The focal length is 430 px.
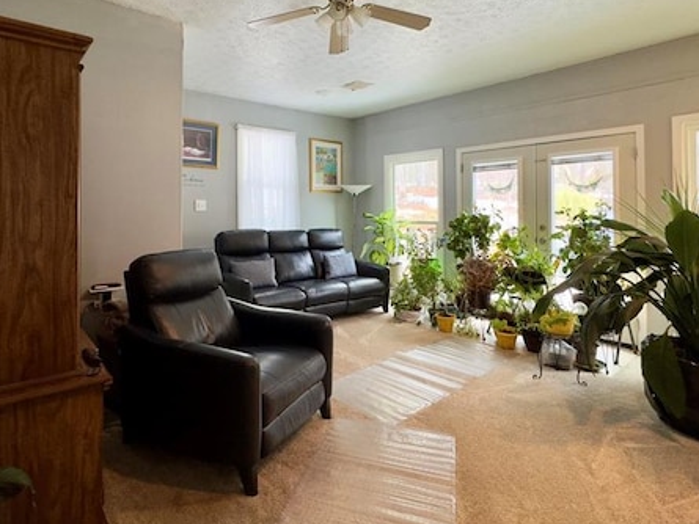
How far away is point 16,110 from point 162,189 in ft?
5.99

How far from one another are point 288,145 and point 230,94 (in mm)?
977

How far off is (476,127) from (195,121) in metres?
3.15

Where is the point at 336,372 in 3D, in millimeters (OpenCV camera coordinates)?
(-99, 811, 3112)

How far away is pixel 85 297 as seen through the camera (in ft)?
8.86

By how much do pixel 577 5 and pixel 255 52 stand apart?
2406 mm

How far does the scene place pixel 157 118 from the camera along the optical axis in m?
2.97

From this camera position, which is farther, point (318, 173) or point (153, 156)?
point (318, 173)

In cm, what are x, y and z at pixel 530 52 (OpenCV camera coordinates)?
(154, -180, 374)

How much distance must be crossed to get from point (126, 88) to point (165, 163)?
0.54 m

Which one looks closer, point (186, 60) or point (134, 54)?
point (134, 54)

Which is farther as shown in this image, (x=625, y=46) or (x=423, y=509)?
(x=625, y=46)

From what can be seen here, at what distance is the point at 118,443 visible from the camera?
6.86 feet

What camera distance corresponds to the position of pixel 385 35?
3.30 metres

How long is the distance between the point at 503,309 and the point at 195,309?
277 centimetres

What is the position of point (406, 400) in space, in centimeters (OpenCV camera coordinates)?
(34, 86, 265)

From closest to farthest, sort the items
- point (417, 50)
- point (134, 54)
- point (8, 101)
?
1. point (8, 101)
2. point (134, 54)
3. point (417, 50)

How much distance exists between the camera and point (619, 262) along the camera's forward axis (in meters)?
2.35

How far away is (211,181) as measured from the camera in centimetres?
481

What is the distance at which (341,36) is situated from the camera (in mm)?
2487

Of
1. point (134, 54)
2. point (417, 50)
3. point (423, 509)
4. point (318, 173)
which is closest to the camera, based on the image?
point (423, 509)

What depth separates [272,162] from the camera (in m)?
5.34

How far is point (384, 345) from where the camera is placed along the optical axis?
3725 millimetres
